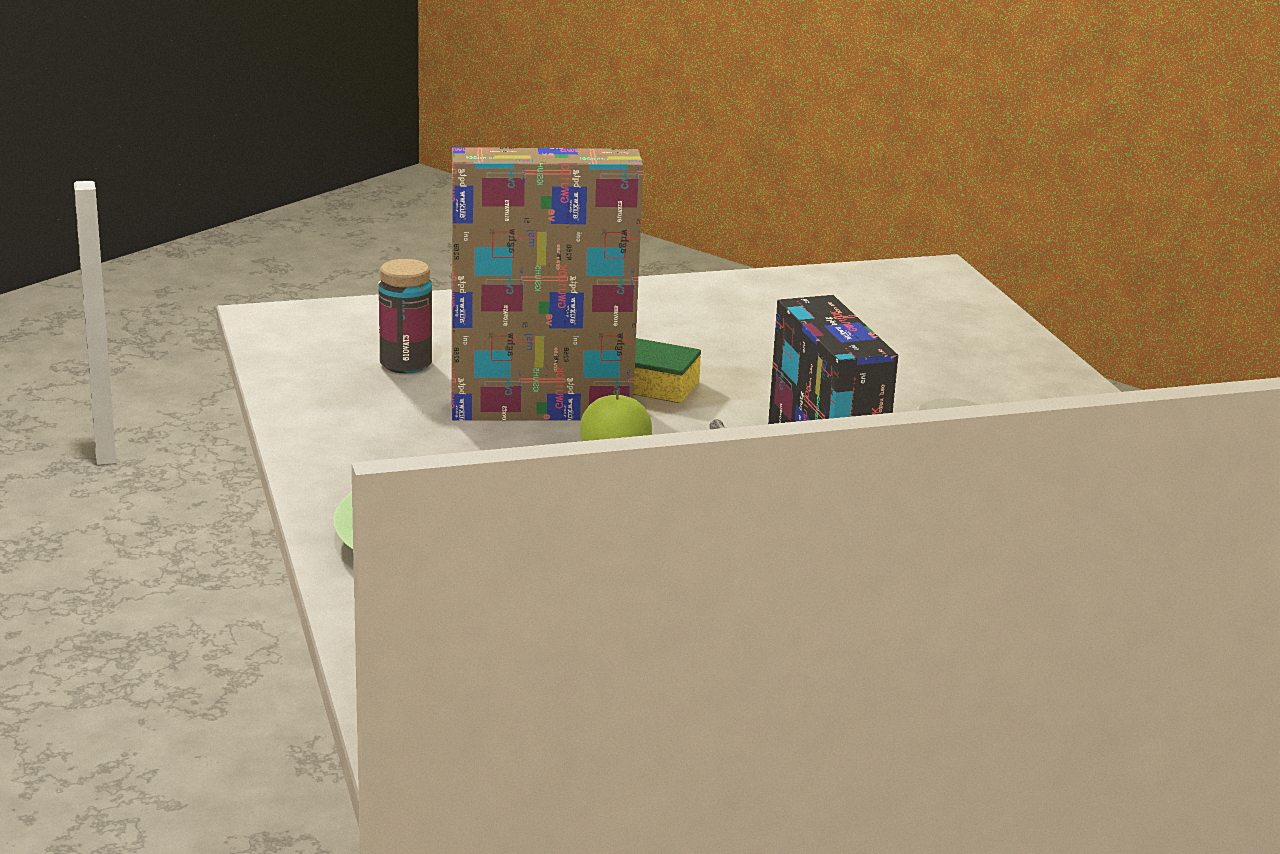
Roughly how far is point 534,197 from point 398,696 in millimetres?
805

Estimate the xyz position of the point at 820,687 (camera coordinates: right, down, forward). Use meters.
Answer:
(0.141, 0.204, 1.615)

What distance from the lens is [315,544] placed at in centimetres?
201.6

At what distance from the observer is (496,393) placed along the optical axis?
2.27 meters

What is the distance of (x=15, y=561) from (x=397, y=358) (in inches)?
54.91

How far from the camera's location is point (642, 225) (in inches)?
199.85

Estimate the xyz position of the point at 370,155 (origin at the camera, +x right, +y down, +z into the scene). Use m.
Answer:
(-0.698, -0.704, 5.350)

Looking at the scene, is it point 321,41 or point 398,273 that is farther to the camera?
point 321,41

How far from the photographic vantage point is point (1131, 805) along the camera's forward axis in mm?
1765

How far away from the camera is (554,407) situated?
2.29m

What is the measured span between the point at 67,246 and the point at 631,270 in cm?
276.9

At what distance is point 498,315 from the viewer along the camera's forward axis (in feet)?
7.33

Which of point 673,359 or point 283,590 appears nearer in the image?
point 673,359

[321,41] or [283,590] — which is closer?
[283,590]

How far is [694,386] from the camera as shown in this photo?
7.830 feet

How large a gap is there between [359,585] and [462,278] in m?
0.80

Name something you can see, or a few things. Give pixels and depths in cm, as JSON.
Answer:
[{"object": "jar", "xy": [405, 316], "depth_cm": 235.6}]

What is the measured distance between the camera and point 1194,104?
4068mm
